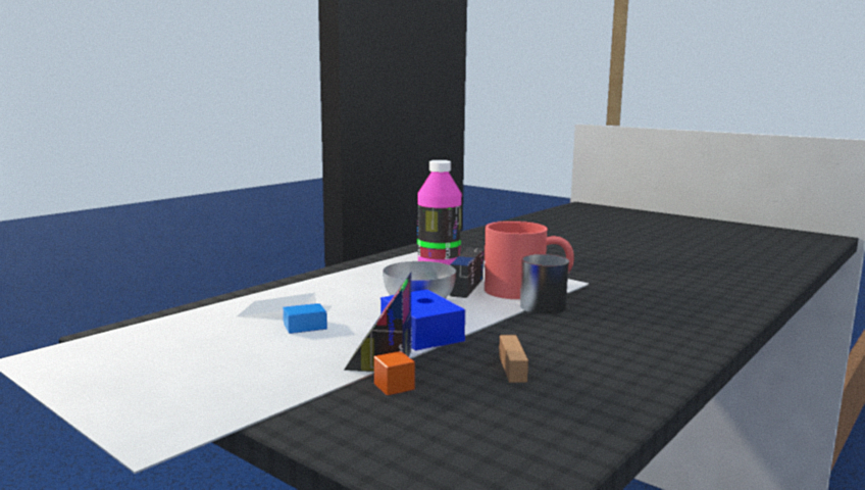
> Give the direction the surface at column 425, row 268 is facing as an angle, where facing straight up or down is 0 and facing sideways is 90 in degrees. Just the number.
84
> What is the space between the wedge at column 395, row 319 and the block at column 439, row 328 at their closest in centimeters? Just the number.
0.4
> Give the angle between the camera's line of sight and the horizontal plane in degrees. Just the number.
13
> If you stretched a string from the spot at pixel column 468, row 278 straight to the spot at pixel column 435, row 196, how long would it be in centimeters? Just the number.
16.7
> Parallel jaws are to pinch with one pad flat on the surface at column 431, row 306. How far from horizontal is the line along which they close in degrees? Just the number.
84
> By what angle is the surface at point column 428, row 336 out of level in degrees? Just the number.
90
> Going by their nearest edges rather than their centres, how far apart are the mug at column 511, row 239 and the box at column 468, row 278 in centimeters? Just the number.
1.1
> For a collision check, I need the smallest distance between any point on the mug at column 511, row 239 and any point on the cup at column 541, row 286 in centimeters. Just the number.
0.5
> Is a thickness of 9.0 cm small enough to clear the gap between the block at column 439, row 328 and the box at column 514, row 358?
No
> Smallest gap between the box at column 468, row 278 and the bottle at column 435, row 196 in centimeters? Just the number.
5.5
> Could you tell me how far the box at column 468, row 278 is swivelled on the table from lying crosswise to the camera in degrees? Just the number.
73
